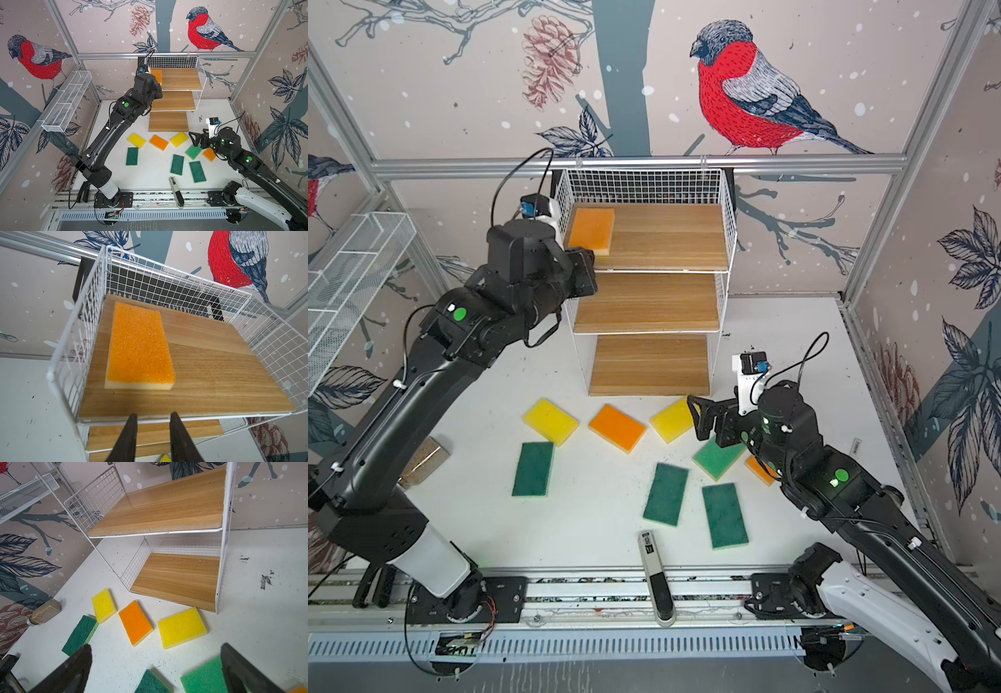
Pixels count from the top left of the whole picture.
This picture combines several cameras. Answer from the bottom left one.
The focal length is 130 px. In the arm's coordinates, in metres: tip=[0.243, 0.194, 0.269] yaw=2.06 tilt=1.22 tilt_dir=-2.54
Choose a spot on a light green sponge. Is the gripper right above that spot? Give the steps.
Light green sponge: pixel (202, 679)
Going straight down, the gripper lands at: (190, 683)
Offset right in the picture ≈ 0.024 m
Offset up in the picture ≈ 0.005 m
Picture right, in the arm's axes = (cos(yaw), sin(yaw)) = (cos(2.06), sin(2.06)) = (-0.470, 0.883)
Picture up, in the arm's axes = (-sin(yaw), cos(yaw)) = (-0.883, -0.470)
Move = offset right × picture right + offset up × picture up = 0.024 × (-0.470, 0.883) + 0.005 × (-0.883, -0.470) = (-0.016, 0.019) m
Goal = tip + move = (0.243, 0.194) + (-0.016, 0.019) = (0.227, 0.213) m
Distance to move = √((-0.016)² + 0.019²) = 0.025 m
Lined up (within 0.02 m)? 0.025 ≥ 0.02, so no
